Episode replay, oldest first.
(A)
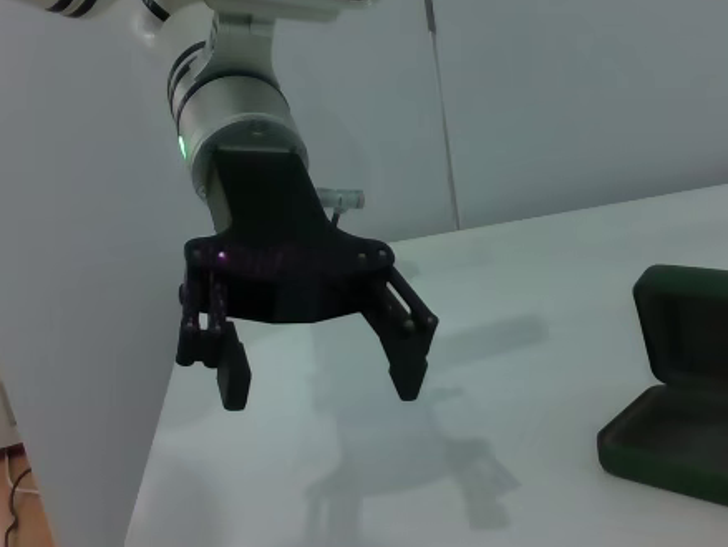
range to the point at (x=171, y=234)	75.8 centimetres
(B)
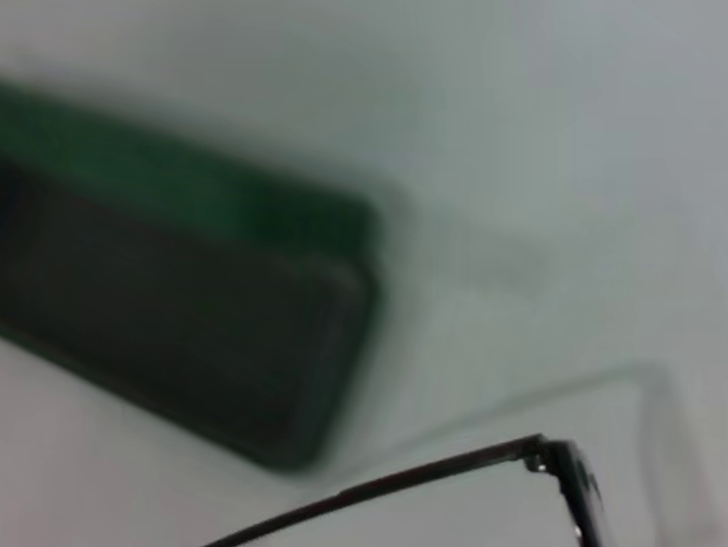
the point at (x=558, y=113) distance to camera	30.7 centimetres
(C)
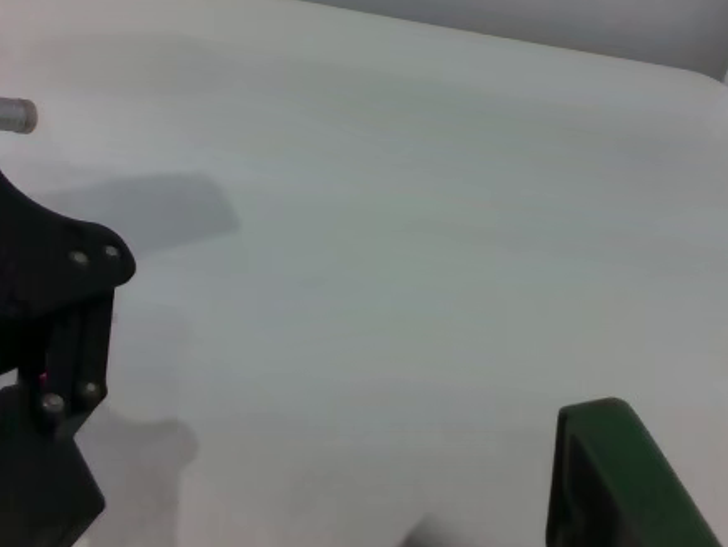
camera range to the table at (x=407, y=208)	46.4 centimetres
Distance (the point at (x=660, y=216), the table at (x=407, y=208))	15.0 centimetres
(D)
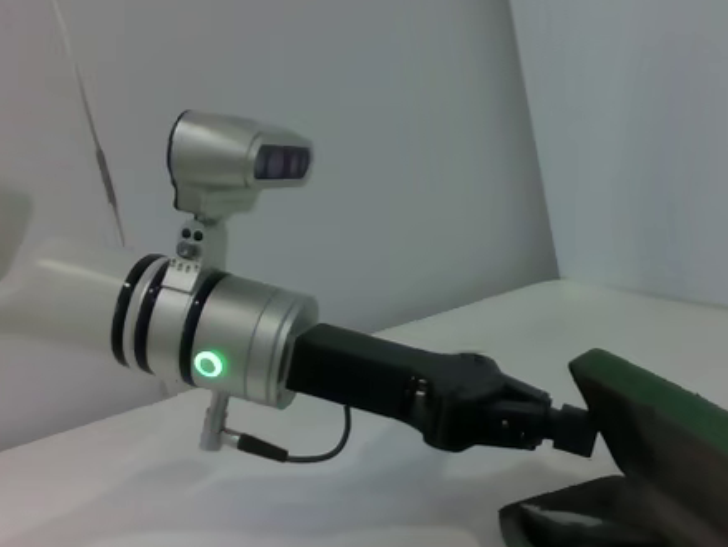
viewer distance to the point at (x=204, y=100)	74.9 centimetres
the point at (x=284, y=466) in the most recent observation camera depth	60.0 centimetres
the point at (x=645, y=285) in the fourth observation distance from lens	78.5 centimetres
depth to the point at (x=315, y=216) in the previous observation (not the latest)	43.9 centimetres
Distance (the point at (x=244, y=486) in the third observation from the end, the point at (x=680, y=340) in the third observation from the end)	14.0 centimetres
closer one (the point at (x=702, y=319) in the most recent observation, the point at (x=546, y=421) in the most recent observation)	The point at (x=546, y=421) in the most recent observation
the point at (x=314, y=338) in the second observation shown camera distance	31.1 centimetres
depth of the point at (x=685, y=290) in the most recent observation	73.6 centimetres
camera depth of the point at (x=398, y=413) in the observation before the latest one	35.2 centimetres
